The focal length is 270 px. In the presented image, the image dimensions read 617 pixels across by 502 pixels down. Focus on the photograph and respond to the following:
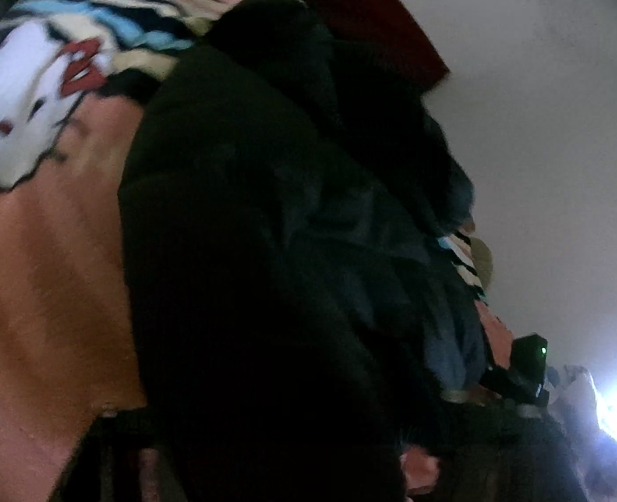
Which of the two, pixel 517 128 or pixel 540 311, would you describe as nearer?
pixel 540 311

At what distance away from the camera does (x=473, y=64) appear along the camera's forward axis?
135.3cm

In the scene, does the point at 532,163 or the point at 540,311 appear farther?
the point at 532,163

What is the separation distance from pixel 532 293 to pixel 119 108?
4.003 feet

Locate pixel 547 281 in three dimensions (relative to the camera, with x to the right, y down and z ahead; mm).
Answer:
(933, 97, 748)

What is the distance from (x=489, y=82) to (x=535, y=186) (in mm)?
900

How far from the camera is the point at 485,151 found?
3.748ft

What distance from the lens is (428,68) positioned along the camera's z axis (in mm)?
1450

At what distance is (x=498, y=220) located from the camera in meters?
0.99

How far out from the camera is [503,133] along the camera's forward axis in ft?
3.54

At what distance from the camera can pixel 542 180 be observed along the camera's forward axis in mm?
862

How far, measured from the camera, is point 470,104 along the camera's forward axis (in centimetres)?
129.9

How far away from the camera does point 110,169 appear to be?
11.0 cm

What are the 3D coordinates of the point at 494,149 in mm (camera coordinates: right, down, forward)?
(958, -552, 1101)

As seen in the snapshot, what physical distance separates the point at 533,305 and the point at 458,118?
1179 mm

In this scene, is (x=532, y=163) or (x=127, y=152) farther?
(x=532, y=163)

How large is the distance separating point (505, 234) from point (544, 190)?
12.01 inches

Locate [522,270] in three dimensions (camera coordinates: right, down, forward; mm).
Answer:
(865, 59, 849)

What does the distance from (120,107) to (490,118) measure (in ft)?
5.57

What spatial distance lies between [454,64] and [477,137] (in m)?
0.80

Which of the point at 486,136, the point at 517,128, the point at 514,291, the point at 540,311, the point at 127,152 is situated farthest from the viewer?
the point at 486,136

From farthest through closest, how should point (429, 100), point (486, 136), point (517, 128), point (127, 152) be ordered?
1. point (429, 100)
2. point (486, 136)
3. point (517, 128)
4. point (127, 152)

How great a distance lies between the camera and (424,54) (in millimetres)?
1358
